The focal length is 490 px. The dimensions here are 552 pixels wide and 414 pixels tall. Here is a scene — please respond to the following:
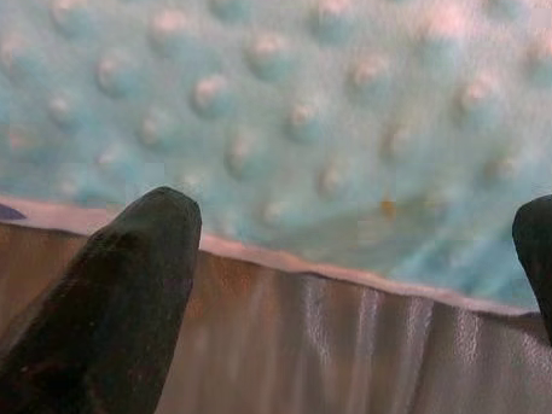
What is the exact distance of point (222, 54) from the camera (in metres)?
0.121

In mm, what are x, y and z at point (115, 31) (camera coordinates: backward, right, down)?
(-124, -40, -44)

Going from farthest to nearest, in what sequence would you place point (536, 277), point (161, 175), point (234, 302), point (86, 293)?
point (234, 302)
point (161, 175)
point (536, 277)
point (86, 293)

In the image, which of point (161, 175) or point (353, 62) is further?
point (161, 175)

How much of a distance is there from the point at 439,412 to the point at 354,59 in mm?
122

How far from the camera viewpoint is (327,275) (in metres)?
0.156

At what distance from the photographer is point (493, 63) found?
0.357ft

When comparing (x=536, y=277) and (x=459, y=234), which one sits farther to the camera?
(x=459, y=234)

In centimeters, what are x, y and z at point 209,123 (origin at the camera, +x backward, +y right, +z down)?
(-12.9, -1.7, -2.2)

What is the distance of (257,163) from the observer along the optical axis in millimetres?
132

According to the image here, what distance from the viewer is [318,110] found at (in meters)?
0.122

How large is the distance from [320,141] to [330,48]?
24 millimetres

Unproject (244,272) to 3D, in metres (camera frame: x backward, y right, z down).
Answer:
(-0.160, -0.010, 0.021)

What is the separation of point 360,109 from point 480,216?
0.140 feet

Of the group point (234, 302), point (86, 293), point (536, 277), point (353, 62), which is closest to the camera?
point (86, 293)

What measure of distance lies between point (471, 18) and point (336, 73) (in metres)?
0.034

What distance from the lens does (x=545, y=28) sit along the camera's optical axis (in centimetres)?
10.5

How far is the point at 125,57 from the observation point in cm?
12.5

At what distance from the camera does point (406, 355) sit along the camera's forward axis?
163 millimetres

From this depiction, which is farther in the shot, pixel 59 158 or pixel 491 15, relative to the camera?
pixel 59 158

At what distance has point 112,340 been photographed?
65 mm
